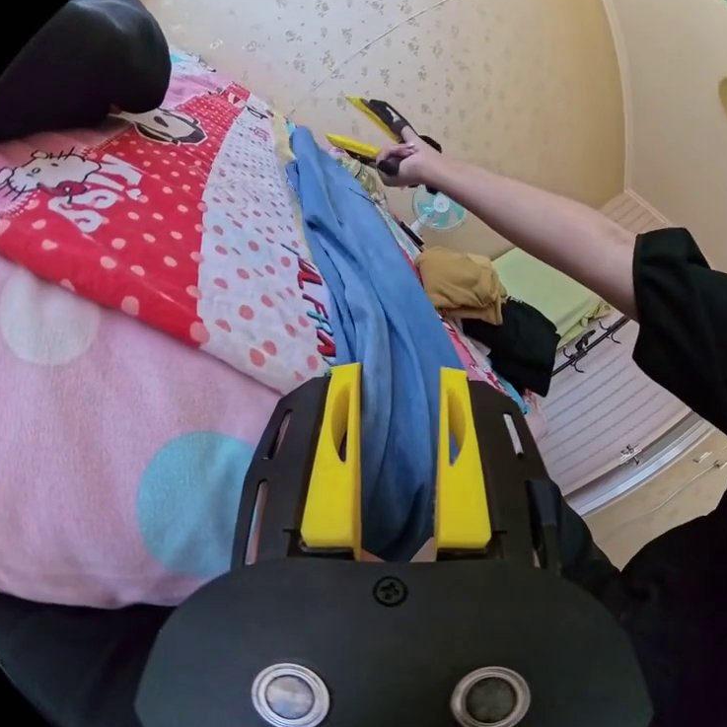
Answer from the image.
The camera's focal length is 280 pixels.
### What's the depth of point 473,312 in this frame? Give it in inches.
~32.6 inches

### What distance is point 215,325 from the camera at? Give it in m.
~0.138 meters

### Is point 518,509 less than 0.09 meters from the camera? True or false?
true

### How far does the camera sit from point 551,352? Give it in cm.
~94.4 centimeters

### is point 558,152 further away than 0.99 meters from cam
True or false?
true

